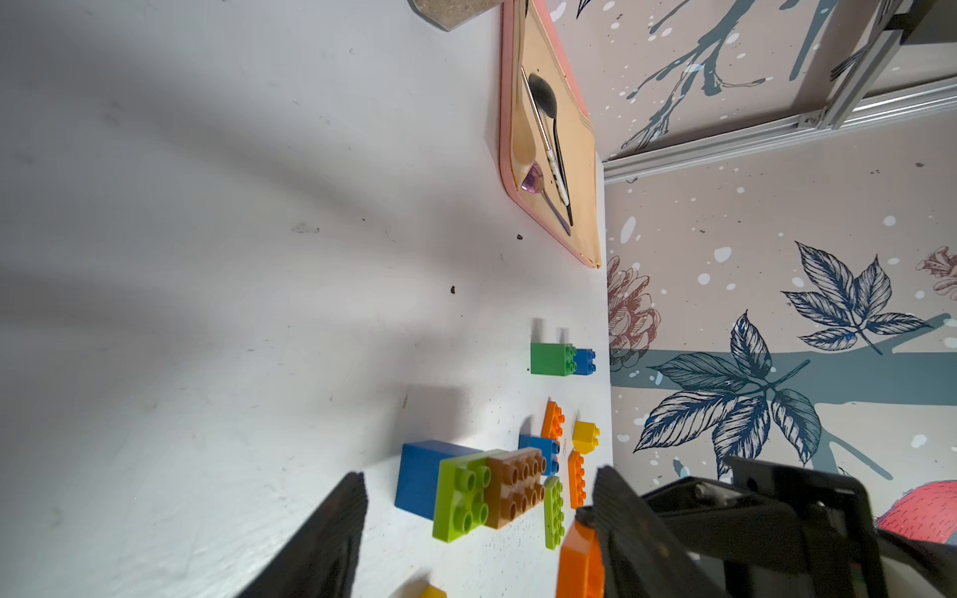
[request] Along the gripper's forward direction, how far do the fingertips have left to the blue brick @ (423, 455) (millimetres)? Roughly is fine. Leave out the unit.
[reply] 70
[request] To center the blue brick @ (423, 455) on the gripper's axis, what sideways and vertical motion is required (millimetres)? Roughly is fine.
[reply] left by 30 and down by 77
